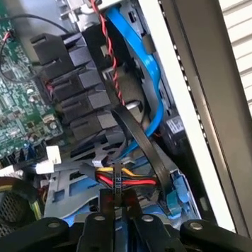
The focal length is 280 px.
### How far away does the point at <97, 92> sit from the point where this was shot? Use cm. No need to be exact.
about 24 cm

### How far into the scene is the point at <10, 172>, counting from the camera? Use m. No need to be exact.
about 0.28 m

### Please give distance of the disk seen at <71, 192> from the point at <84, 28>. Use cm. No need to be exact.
about 14 cm

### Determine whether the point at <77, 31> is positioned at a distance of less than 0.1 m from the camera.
no

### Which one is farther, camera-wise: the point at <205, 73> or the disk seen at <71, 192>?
the disk seen at <71, 192>

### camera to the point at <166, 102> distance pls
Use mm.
about 218 mm

